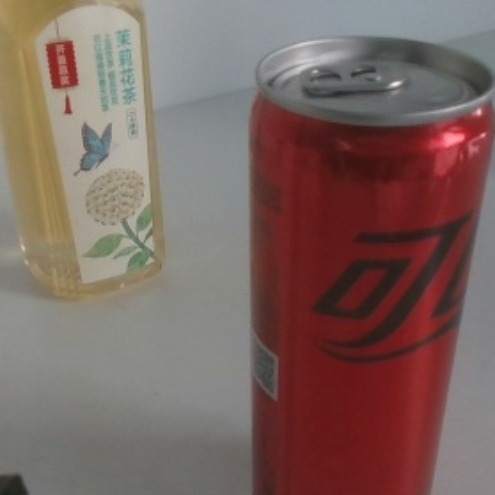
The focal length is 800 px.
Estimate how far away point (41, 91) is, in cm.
31.9
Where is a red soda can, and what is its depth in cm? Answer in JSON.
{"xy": [371, 109], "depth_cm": 16.7}
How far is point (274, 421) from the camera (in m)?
0.23
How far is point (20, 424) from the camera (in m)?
0.31
